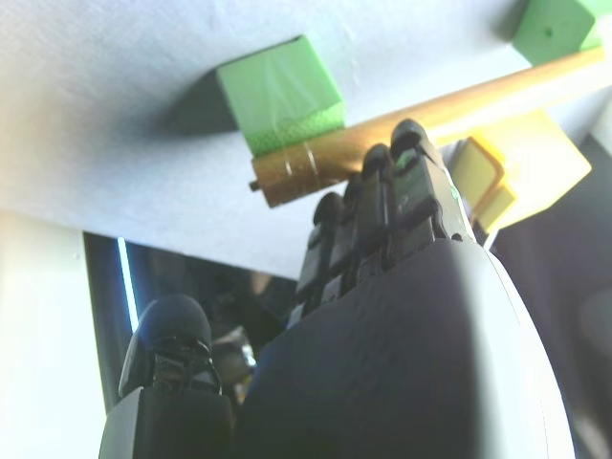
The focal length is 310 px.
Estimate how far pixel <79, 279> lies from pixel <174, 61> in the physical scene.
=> That's roughly 46.8 centimeters.
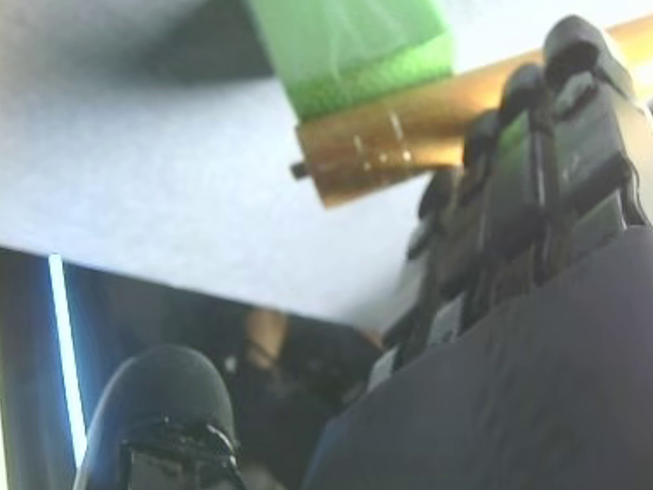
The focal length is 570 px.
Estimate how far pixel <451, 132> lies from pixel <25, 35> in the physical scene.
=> That's roughly 14.7 centimeters.
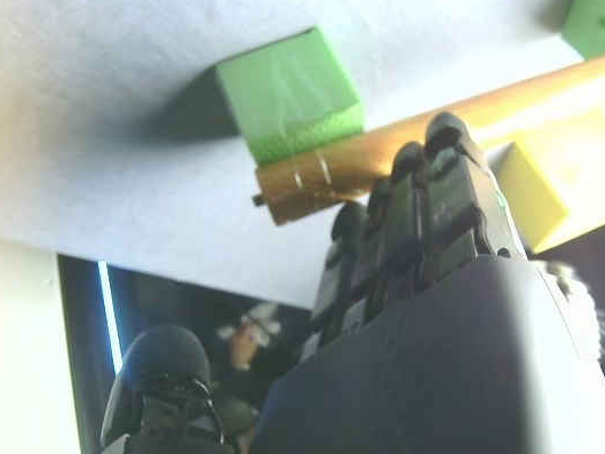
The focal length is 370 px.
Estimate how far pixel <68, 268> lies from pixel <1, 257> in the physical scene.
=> That's roughly 8.0 centimeters.
